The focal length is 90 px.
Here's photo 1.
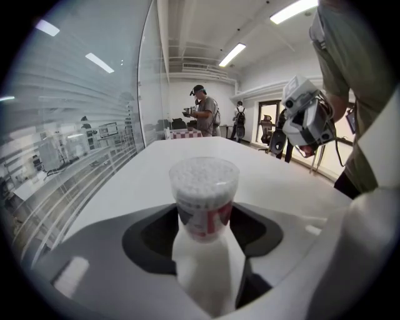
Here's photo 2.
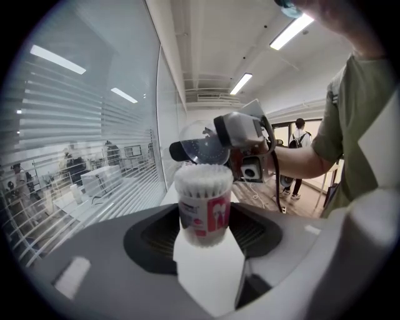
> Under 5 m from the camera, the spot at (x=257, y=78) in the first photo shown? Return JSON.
{"answer": true}
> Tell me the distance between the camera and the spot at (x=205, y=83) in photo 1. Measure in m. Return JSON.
{"answer_m": 3.19}
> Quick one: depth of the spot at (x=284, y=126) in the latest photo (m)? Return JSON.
{"answer_m": 2.49}
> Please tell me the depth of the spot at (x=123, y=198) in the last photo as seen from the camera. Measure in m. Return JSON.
{"answer_m": 0.33}
